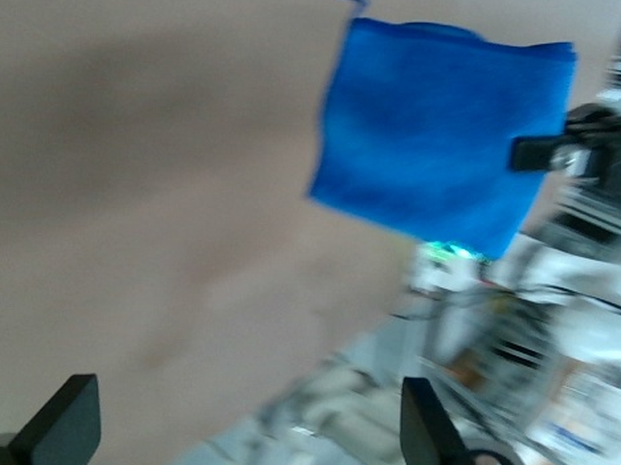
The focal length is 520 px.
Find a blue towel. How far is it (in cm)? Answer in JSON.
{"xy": [429, 102], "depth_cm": 37.2}
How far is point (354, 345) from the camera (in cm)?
108.0
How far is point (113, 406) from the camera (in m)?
0.700
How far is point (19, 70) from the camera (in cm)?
45.8
